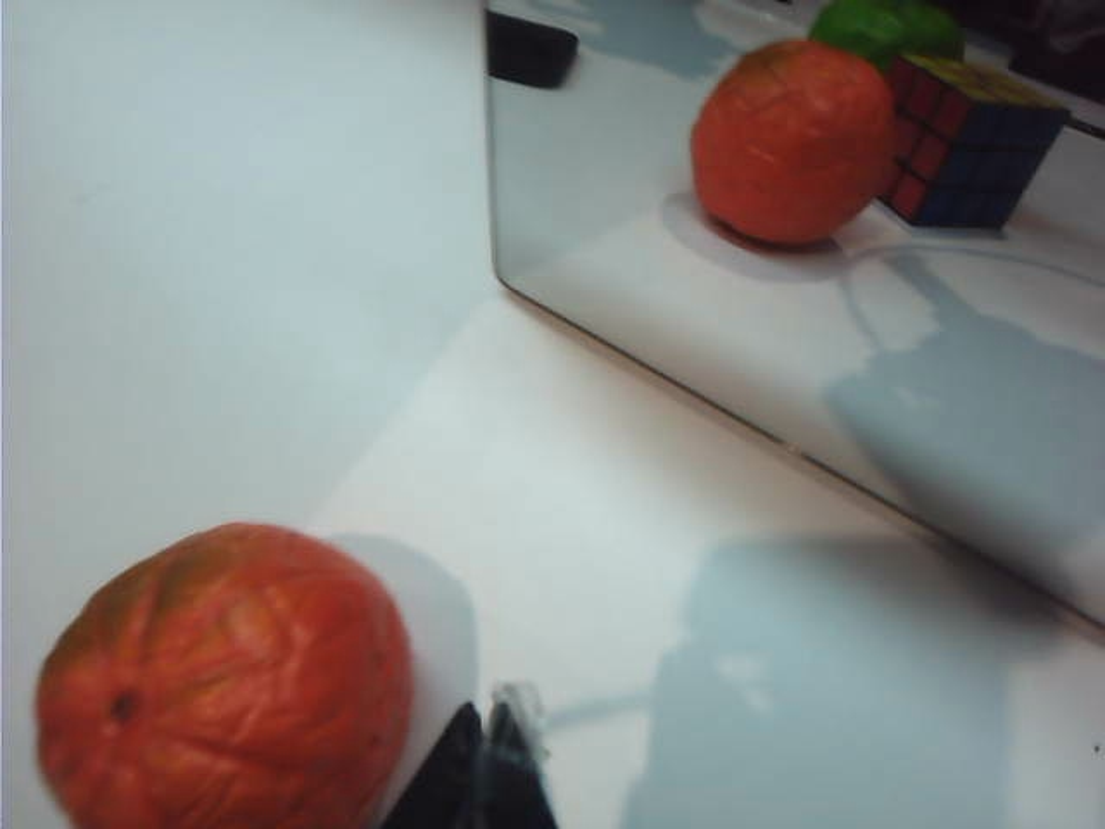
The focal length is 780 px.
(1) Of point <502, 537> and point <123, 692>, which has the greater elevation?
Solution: It's point <123, 692>.
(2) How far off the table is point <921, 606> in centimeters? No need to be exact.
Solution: It's 0 cm up.
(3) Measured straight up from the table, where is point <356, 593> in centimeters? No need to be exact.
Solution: It's 5 cm up.
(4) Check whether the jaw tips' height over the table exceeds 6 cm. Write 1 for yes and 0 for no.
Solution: 1.
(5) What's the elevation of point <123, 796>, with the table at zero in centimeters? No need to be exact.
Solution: It's 7 cm up.
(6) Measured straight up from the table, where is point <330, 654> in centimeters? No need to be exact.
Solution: It's 6 cm up.
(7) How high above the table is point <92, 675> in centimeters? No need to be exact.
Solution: It's 7 cm up.
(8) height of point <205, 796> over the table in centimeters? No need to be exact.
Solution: It's 7 cm up.
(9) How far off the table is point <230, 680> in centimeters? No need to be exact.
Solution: It's 7 cm up.
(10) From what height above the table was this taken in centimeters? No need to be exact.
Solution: The camera is at 21 cm.
